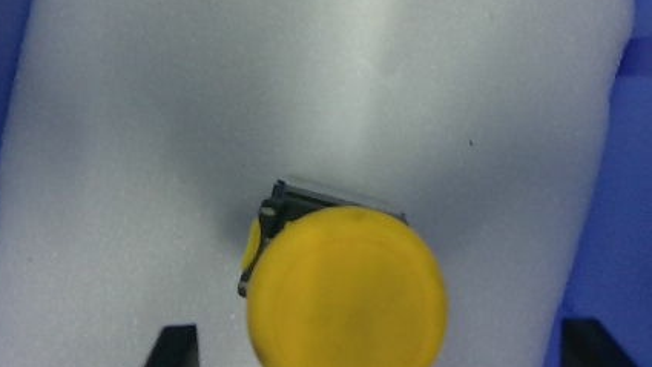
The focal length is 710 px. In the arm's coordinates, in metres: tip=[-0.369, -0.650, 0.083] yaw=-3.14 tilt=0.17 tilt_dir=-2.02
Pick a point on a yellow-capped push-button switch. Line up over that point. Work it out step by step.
Yellow-capped push-button switch: pixel (345, 303)
Where the gripper would land: (376, 347)
Error right in the image: about -0.009 m
Error up in the image: about 0.016 m
Image right, in the arm's axes = (cos(yaw), sin(yaw)) = (cos(-3.14), sin(-3.14)) = (-1.000, -0.002)
Image up, in the arm's axes = (-sin(yaw), cos(yaw)) = (0.002, -1.000)
Move = error right * image right + error up * image up = -0.009 * (-1.000, -0.002) + 0.016 * (0.002, -1.000) = (0.009, -0.016) m
New position = tip + move = (-0.369, -0.650) + (0.009, -0.016) = (-0.360, -0.666) m
Distance to move = sqrt(0.009^2 + (-0.016)^2) = 0.018 m
Already lined up (within 0.02 m)? 0.018 < 0.02, so yes
